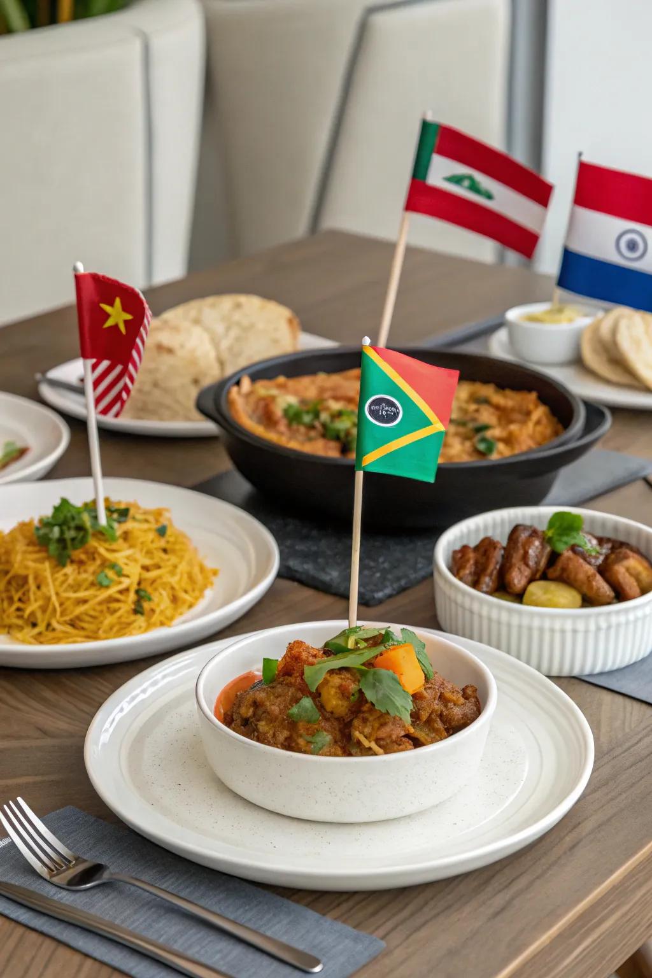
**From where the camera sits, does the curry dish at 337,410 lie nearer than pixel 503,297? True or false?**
true

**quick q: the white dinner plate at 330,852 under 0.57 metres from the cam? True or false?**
false

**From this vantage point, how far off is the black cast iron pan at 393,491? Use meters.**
about 1.3 metres

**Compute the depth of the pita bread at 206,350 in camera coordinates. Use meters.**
about 1.5 metres

